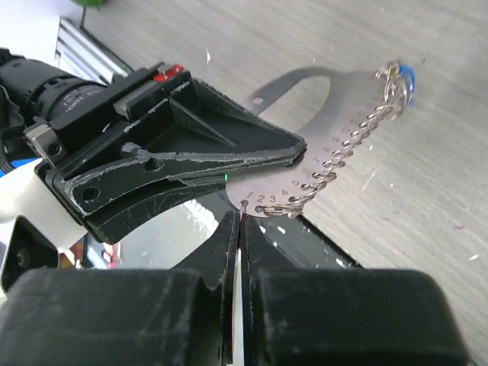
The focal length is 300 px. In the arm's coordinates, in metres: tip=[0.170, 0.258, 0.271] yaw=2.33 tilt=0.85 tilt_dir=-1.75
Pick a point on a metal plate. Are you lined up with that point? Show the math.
Metal plate: pixel (338, 126)
Going straight down, the gripper lands at: (363, 159)
Gap right in the picture ~ 0.026 m, after correcting for the viewing angle (in raw pixels, the point is left of the landing spot)
Gap up in the picture ~ 0.045 m
Picture right, in the arm's axes = (cos(yaw), sin(yaw)) = (cos(2.33), sin(2.33)) = (-0.688, 0.725)
Picture up, in the arm's axes = (-sin(yaw), cos(yaw)) = (-0.725, -0.688)
Move = gap right * picture right + gap up * picture up = 0.026 * (-0.688, 0.725) + 0.045 * (-0.725, -0.688) = (-0.051, -0.012) m
Target = tip + move = (0.170, 0.258) + (-0.051, -0.012) = (0.119, 0.246) m
Length of the move = sqrt((-0.051)**2 + (-0.012)**2) = 0.052 m
Lined up (within 0.02 m)? 0.052 >= 0.02, so no
